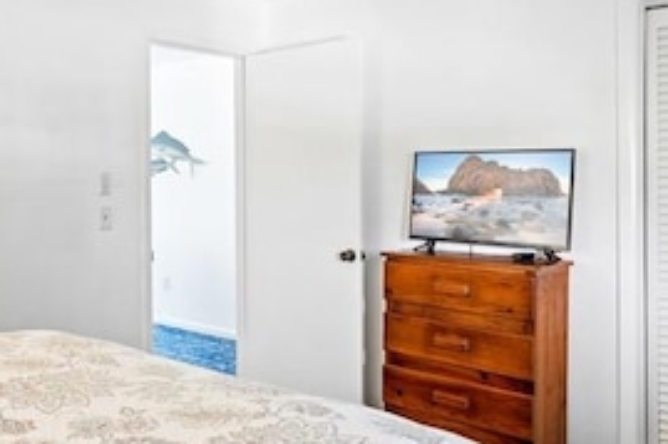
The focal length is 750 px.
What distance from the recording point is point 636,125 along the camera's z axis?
318 cm

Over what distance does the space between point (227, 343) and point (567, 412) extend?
280 centimetres

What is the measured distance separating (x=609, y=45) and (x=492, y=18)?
50 cm

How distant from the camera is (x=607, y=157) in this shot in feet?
10.7

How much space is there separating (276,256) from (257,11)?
137 centimetres

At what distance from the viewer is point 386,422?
152 centimetres

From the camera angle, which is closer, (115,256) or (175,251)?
(115,256)

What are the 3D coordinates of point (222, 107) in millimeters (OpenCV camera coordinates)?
(-901, -907, 5870)

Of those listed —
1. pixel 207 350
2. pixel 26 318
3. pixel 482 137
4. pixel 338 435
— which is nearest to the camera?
pixel 338 435

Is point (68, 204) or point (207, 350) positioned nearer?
point (68, 204)

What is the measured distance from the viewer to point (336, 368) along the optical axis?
379 cm

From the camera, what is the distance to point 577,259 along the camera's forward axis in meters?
3.34

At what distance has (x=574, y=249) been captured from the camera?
3339 mm

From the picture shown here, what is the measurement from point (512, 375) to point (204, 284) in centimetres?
322

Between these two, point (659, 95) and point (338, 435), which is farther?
point (659, 95)

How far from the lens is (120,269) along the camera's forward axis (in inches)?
132

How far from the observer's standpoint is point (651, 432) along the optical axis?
3298 mm

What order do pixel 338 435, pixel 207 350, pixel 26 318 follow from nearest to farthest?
pixel 338 435 → pixel 26 318 → pixel 207 350

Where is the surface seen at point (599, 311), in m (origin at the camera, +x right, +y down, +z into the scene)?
(1.02, 0.35, 3.30)

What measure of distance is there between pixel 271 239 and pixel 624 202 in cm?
166

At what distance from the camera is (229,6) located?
3947 mm

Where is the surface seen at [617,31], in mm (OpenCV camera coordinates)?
(1067, -755, 3182)

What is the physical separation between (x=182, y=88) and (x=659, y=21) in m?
3.82
